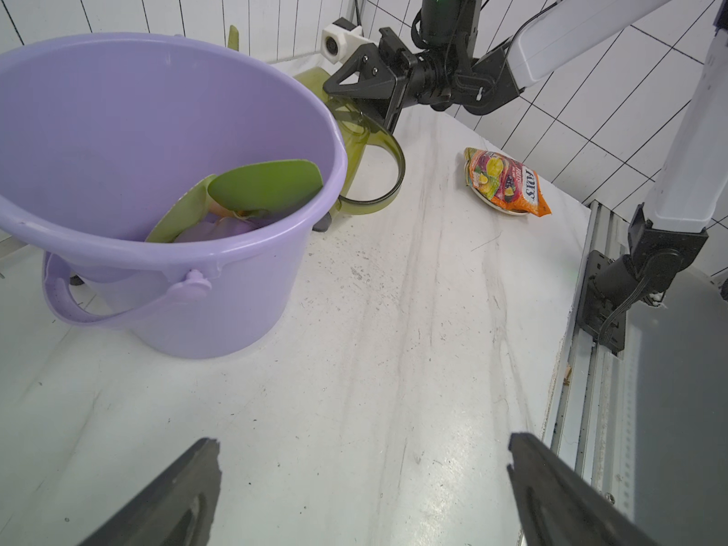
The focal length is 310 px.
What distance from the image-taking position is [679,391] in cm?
45.0

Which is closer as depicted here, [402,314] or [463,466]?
[463,466]

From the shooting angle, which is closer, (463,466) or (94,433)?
(94,433)

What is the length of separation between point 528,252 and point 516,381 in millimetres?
233

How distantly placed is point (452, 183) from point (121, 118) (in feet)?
1.607

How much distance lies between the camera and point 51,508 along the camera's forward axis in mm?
198

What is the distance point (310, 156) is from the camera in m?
0.256

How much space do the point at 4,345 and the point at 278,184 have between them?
262 mm

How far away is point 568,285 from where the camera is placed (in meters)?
0.507

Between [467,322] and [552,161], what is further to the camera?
[552,161]

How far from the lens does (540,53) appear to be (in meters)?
0.340

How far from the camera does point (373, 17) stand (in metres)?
0.733

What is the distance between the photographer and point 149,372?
10.17 inches

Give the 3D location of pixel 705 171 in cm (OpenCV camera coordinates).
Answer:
(37.8, -10.6, 35.4)

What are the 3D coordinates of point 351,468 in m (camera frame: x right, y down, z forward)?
(-0.011, 0.161, 0.268)

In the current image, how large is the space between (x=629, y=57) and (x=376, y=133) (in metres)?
0.523

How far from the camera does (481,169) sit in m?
0.558

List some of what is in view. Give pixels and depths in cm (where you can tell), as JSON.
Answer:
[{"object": "bright green blade", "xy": [265, 187]}, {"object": "bucket", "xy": [209, 321], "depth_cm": 21.0}]
